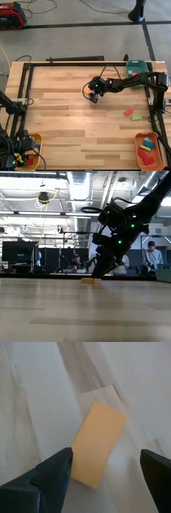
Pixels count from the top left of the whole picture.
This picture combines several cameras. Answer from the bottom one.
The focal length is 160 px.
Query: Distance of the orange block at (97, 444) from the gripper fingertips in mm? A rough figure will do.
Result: 16 mm
